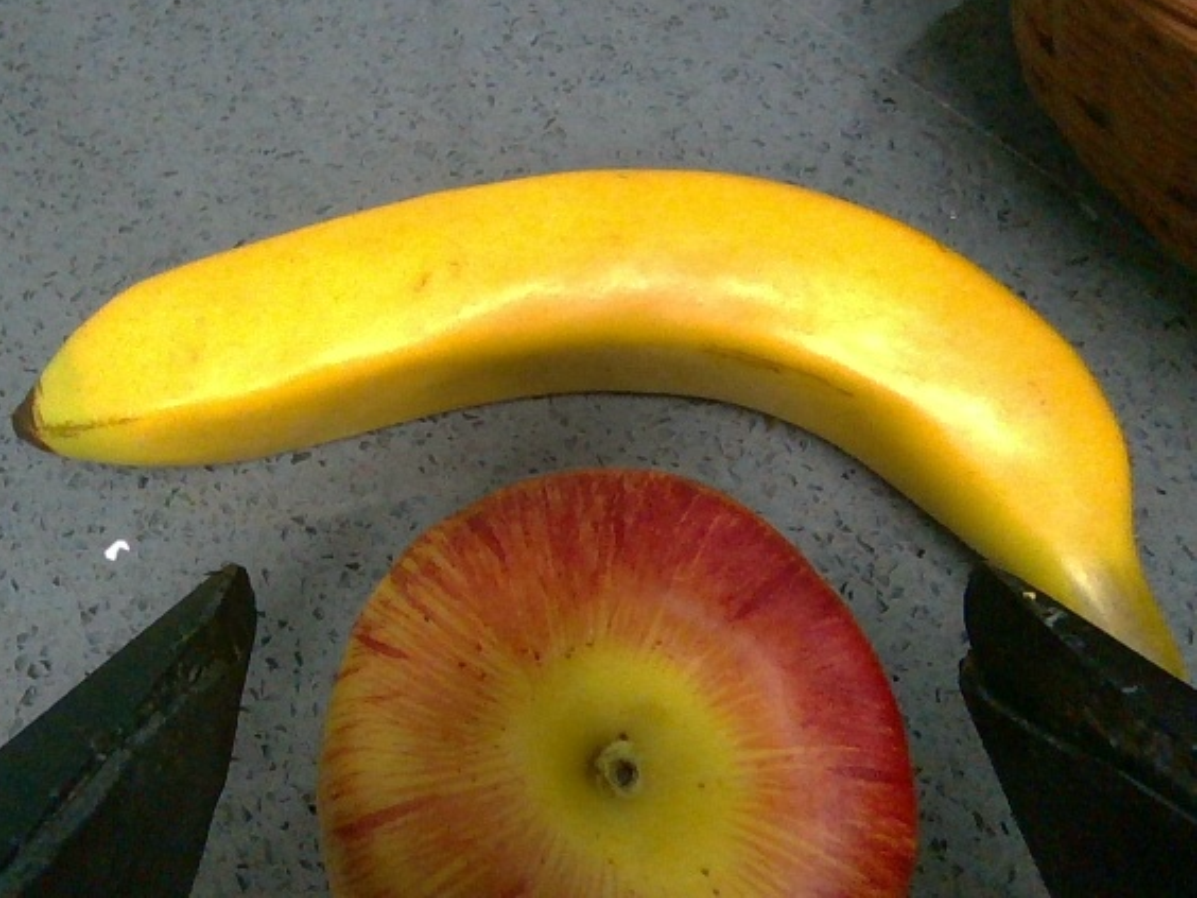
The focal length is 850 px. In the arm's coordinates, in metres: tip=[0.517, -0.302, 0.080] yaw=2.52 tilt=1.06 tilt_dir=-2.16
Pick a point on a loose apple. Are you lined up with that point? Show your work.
Loose apple: at (688, 603)
Where the gripper would land, going straight down: (591, 579)
Error right in the image: about 0.009 m
Error up in the image: about -0.007 m
Image right, in the arm's axes = (cos(yaw), sin(yaw)) = (cos(2.52), sin(2.52)) = (-0.813, 0.582)
Image up, in the arm's axes = (-sin(yaw), cos(yaw)) = (-0.582, -0.813)
Move = error right * image right + error up * image up = 0.009 * (-0.813, 0.582) + (-0.007) * (-0.582, -0.813) = (-0.003, 0.011) m
New position = tip + move = (0.517, -0.302) + (-0.003, 0.011) = (0.514, -0.291) m
Length of the move = sqrt((-0.003)^2 + 0.011^2) = 0.011 m
Lined up (within 0.02 m)? 0.011 < 0.02, so yes
